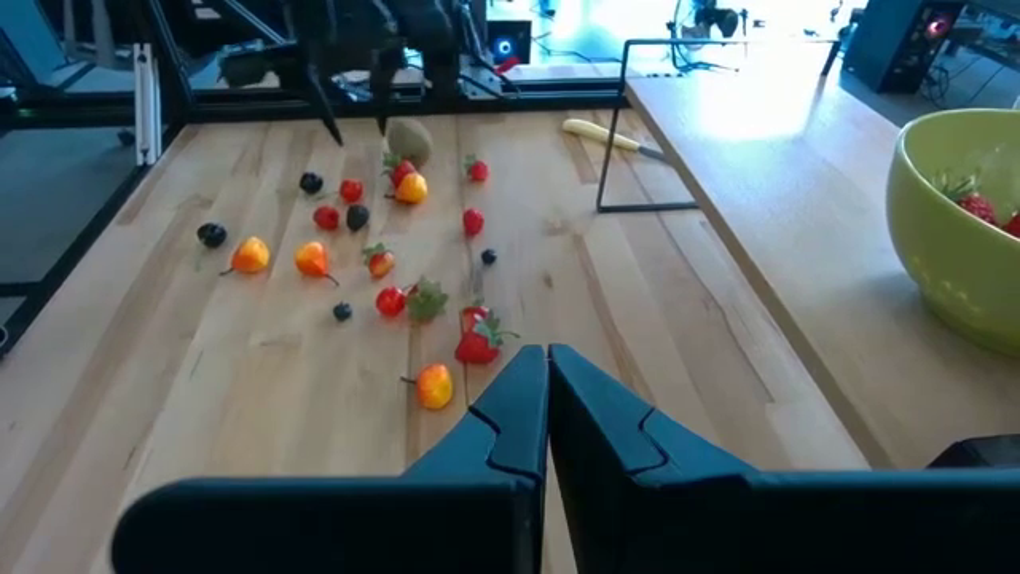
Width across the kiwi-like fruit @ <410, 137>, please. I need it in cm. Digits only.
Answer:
5.9
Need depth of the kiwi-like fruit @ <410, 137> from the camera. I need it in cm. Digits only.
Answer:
60.9
